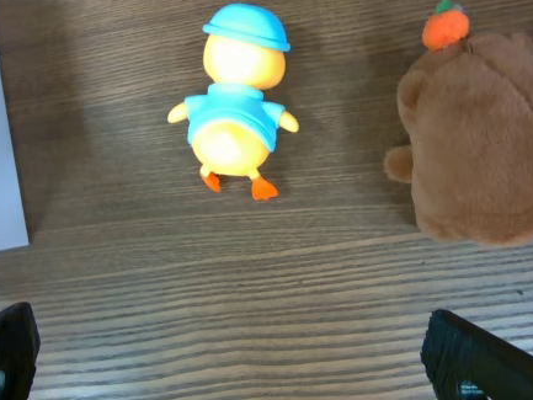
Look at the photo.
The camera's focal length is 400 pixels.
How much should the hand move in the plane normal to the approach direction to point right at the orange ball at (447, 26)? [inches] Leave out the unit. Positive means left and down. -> (-4.4, -2.2)
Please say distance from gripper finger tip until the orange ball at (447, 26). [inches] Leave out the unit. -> 7.9
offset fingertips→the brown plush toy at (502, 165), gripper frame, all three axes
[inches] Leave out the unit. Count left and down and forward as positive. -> (-4.6, -0.1, 3.6)
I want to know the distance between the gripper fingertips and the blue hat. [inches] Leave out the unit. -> 7.2
